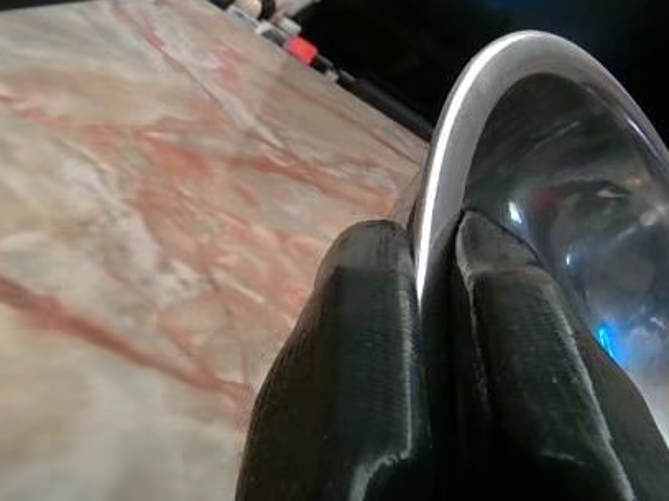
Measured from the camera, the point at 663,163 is 8 in away.
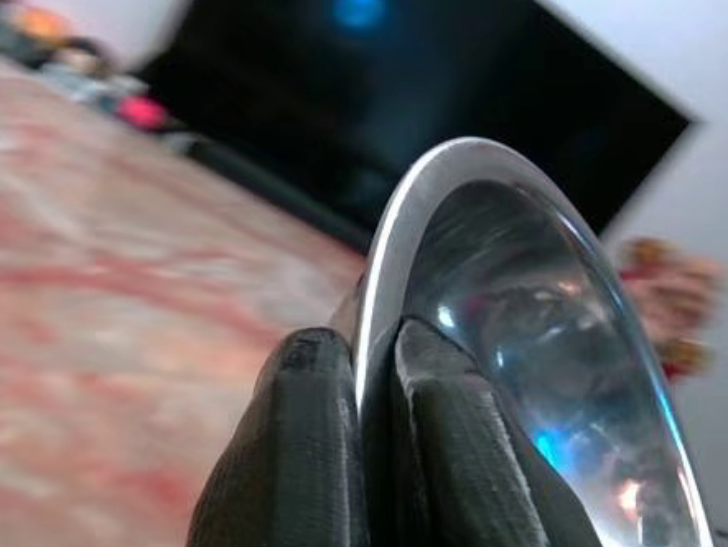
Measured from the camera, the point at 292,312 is 25 in away.
